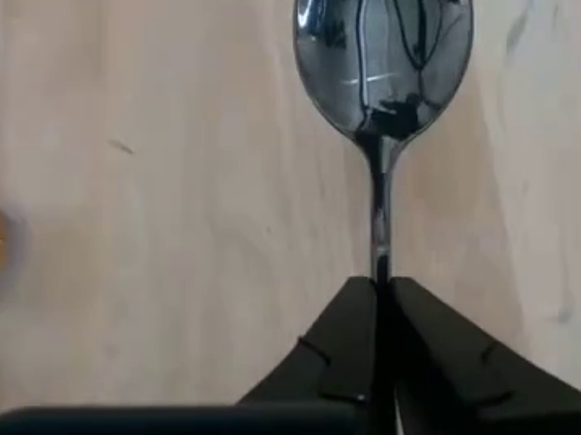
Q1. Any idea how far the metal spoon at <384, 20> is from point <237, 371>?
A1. About 11.8 centimeters apart.

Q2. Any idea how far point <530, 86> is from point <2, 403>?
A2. About 21.3 centimeters apart.

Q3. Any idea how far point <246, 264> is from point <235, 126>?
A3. About 5.2 centimeters apart.

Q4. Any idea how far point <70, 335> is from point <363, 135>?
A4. About 13.9 centimeters apart.

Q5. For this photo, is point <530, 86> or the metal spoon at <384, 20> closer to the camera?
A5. That would be the metal spoon at <384, 20>.

